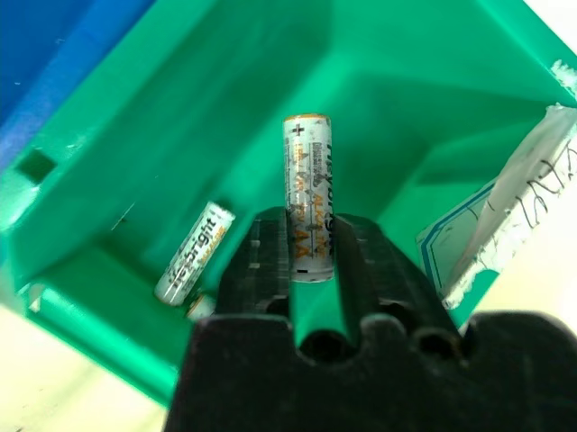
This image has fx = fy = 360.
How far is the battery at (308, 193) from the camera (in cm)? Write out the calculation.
Physical size ~ 5.3 cm
Edges: (306, 114), (311, 281)
Size in the image = sqrt((311 - 306)**2 + (281 - 114)**2) = 167 px
Depth = focal length * physical size / size in the image = 360 * 5.3 / 167 = 11.4 cm
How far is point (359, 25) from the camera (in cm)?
13.3
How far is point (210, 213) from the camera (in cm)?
15.8
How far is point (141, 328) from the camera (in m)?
0.12
